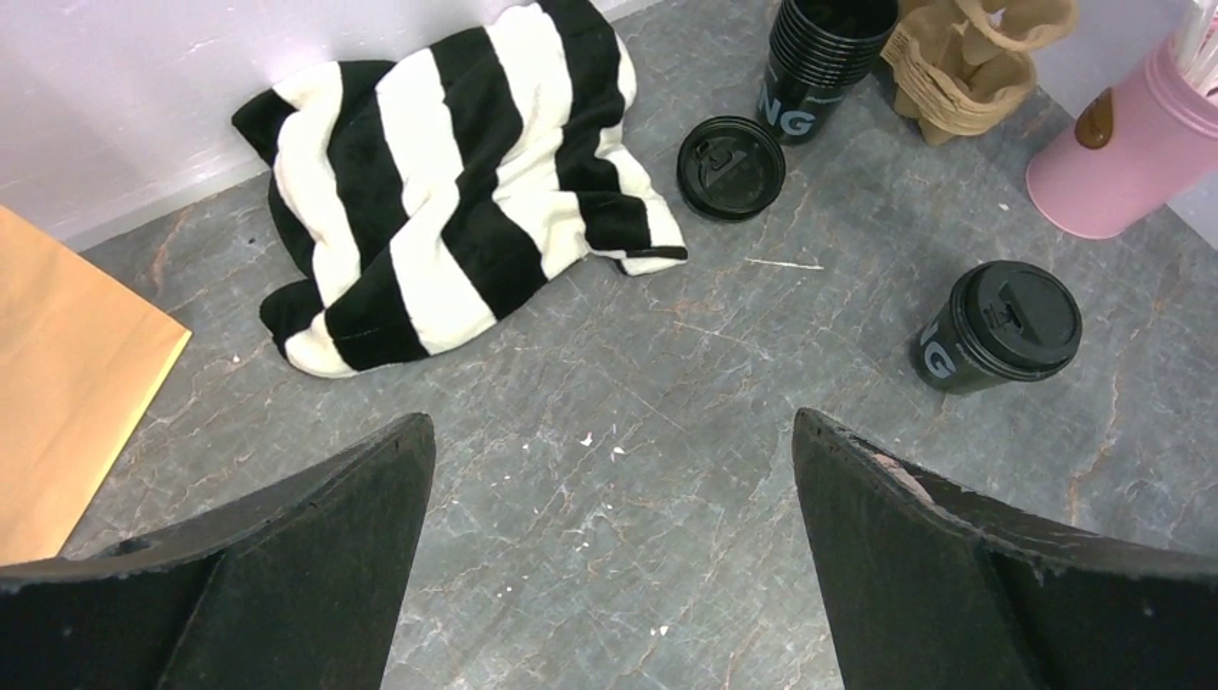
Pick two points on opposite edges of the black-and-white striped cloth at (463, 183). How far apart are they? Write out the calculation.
Physical span ~ 28.9 cm
Edge pixels: (281, 237), (621, 138)
Apparent span = sqrt((621 - 281)**2 + (237 - 138)**2) = 354 px
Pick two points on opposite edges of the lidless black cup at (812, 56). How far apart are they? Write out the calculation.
Physical span ~ 7.8 cm
Edge pixels: (771, 34), (857, 81)
Apparent span = sqrt((857 - 771)**2 + (81 - 34)**2) = 98 px
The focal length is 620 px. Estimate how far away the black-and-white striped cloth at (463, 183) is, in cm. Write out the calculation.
Depth = focal length * physical span / apparent span = 620 * 28.9 / 354 = 50.6 cm
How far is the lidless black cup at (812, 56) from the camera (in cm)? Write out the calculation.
Depth = focal length * physical span / apparent span = 620 * 7.8 / 98 = 49.3 cm
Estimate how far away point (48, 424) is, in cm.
38.3
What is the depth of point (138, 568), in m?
0.062
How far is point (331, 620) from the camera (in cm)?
9.4
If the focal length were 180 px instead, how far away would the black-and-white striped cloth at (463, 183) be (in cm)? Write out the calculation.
Depth = focal length * physical span / apparent span = 180 * 28.9 / 354 = 14.7 cm
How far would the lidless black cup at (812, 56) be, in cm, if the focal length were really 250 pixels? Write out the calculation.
Depth = focal length * physical span / apparent span = 250 * 7.8 / 98 = 19.9 cm
